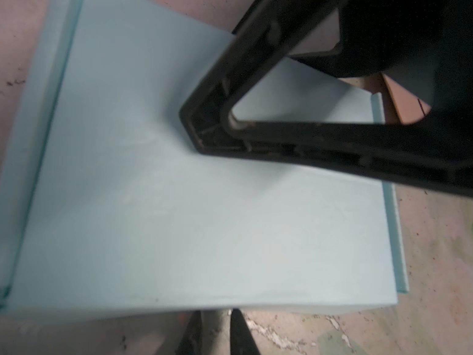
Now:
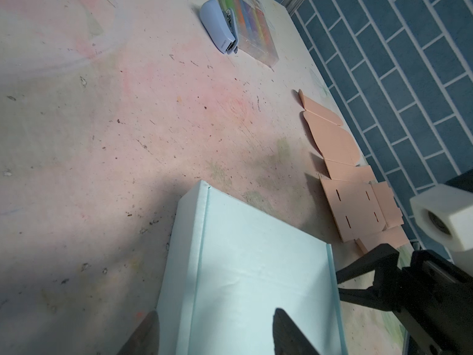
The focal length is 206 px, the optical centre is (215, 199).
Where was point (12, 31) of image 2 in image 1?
out of view
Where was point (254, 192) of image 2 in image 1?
hidden
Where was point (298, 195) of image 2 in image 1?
hidden
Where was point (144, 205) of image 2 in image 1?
out of view
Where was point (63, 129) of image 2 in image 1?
out of view
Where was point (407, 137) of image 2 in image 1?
out of view
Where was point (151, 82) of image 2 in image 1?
out of view
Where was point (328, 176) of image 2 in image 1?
hidden
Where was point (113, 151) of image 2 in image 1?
out of view
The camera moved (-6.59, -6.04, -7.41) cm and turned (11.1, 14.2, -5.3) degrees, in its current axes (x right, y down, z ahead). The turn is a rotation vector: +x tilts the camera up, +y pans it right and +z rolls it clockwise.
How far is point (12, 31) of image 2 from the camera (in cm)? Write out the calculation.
Match in image 1: out of view, so can't triangulate
Depth by eye ≈ 14.4 cm
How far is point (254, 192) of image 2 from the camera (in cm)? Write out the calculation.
Match in image 1: hidden, so can't triangulate
Depth by eye ≈ 23.5 cm
